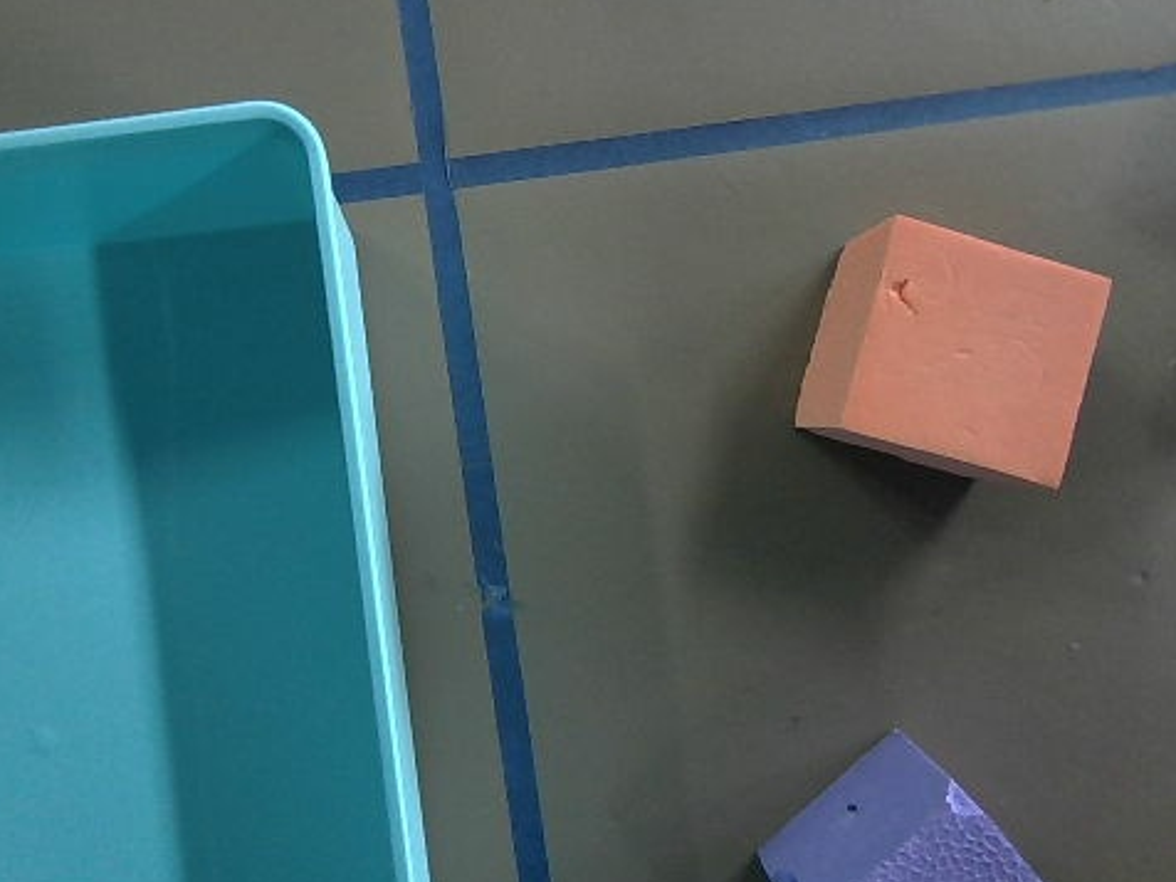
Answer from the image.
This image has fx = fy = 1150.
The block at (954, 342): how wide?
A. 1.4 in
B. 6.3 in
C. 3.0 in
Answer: C. 3.0 in
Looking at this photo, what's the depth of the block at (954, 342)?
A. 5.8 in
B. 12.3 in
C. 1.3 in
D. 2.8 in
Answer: B. 12.3 in
